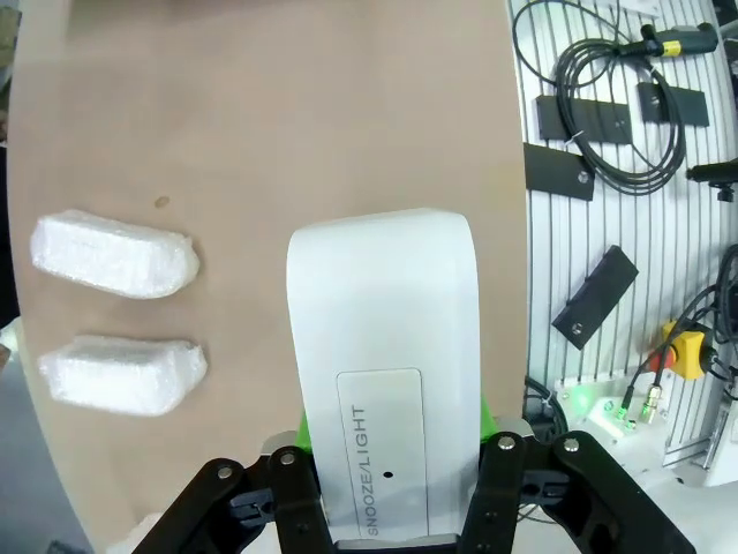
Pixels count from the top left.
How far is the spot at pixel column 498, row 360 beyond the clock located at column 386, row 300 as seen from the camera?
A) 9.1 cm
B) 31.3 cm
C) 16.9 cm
B)
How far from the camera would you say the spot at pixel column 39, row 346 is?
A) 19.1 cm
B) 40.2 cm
B)
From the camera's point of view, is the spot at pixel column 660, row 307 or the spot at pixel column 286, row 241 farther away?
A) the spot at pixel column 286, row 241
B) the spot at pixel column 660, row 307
B)
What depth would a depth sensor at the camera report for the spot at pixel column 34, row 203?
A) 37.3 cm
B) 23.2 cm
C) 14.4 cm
A)
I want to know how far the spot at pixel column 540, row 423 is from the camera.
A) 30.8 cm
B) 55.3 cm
B)
